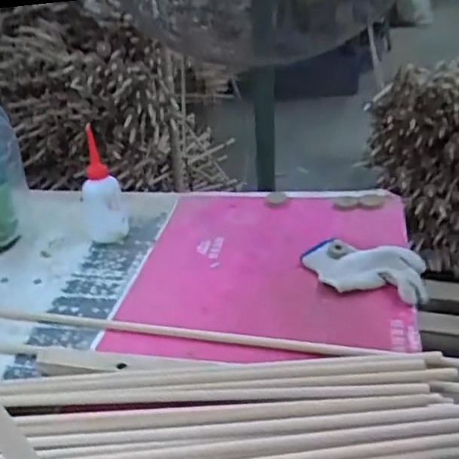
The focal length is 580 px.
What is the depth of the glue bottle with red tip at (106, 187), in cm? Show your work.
Edges: (87, 124), (121, 240)
Physical size ≈ 18.6 cm
Size in the image = sqrt((121 - 87)^2 + (240 - 124)^2) = 121 px
Depth = focal length * physical size / size in the image = 580 * 18.6 / 121 = 89.2 cm
